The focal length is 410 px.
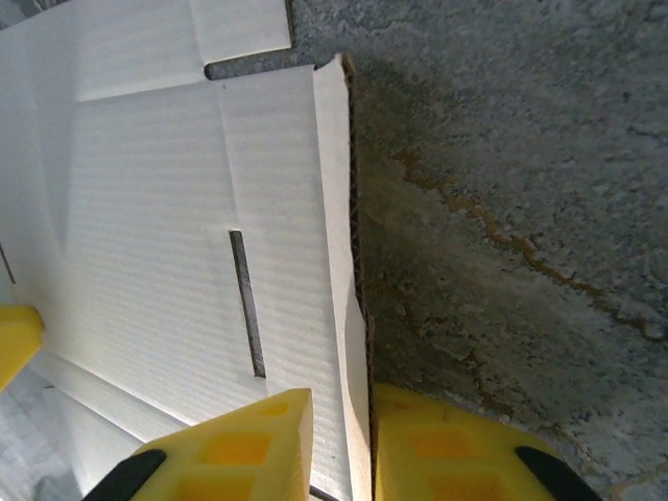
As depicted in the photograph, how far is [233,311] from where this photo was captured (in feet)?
0.43

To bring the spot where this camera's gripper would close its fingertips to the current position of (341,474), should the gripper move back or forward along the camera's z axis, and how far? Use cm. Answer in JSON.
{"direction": "forward", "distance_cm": 3.6}

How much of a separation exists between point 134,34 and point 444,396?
0.423 ft

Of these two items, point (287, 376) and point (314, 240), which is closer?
point (314, 240)

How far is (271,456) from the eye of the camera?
0.06m

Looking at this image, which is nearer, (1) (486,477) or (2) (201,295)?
(1) (486,477)

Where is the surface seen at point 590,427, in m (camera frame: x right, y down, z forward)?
(0.051, 0.035, 0.081)

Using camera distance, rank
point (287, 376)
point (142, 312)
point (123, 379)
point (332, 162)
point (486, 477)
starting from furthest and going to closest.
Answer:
point (123, 379) > point (142, 312) > point (287, 376) > point (332, 162) > point (486, 477)

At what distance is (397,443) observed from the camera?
6.6 cm

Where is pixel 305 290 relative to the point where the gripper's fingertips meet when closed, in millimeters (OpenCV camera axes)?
(-9, -25, 17)

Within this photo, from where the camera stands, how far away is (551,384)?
0.270 feet

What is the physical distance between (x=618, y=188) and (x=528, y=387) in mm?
44

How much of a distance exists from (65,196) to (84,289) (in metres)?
0.05

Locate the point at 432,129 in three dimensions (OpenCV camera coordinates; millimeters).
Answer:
(19, -23, 79)

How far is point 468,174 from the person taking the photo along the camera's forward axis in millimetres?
78

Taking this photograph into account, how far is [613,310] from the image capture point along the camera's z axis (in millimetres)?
72

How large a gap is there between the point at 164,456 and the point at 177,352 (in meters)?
0.10

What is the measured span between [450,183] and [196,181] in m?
0.07

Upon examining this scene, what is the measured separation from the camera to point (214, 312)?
13.7 cm

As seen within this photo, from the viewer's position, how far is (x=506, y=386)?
0.09 meters

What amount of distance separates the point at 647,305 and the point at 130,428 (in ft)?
0.76

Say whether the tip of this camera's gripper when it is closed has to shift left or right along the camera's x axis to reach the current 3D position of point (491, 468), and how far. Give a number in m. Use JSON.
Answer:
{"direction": "right", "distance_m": 0.022}

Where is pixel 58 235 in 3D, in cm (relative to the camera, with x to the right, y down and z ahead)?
(-12.6, -0.7, 18.5)

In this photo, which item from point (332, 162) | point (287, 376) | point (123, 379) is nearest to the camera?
point (332, 162)

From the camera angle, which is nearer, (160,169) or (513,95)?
(513,95)

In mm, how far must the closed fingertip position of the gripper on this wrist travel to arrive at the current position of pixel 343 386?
21

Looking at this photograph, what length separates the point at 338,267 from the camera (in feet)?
0.33
